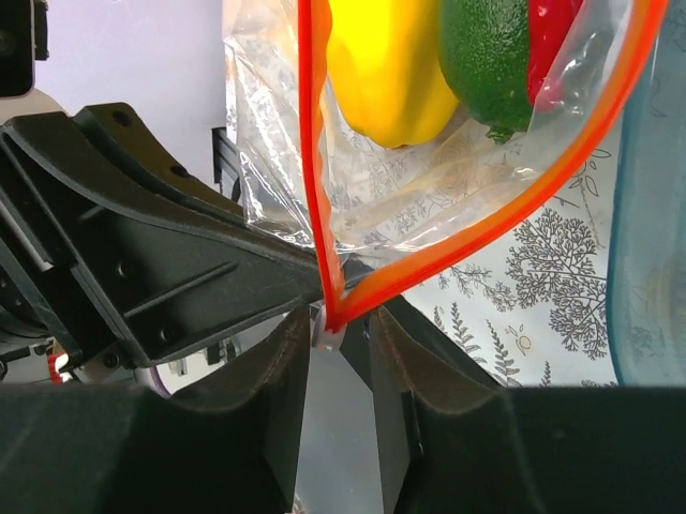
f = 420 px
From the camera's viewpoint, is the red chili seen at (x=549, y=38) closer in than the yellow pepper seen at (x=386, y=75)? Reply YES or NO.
YES
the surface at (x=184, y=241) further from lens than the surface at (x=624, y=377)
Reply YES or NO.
NO
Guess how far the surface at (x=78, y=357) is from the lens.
156 millimetres
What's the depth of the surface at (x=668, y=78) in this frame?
162 millimetres
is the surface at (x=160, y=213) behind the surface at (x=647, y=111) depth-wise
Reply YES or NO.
NO
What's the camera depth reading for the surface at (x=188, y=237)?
151 millimetres
